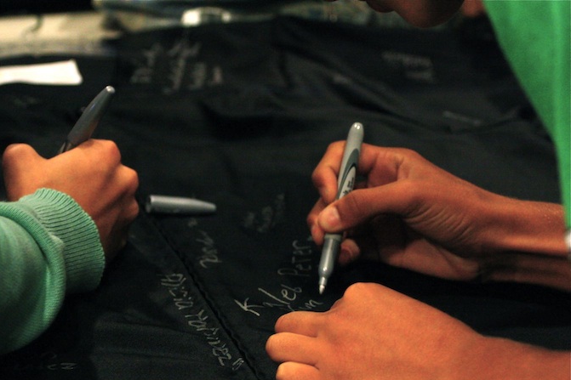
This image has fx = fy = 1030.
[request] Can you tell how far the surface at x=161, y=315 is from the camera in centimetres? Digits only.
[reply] 71.6
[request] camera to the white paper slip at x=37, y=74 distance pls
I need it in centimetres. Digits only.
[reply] 101.4
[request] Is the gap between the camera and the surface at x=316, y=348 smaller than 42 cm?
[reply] No.
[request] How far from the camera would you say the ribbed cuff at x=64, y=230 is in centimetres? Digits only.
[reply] 68.7
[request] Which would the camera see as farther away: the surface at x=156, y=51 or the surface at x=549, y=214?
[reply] surface at x=156, y=51
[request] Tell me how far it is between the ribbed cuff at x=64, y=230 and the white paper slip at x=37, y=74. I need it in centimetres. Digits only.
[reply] 37.0
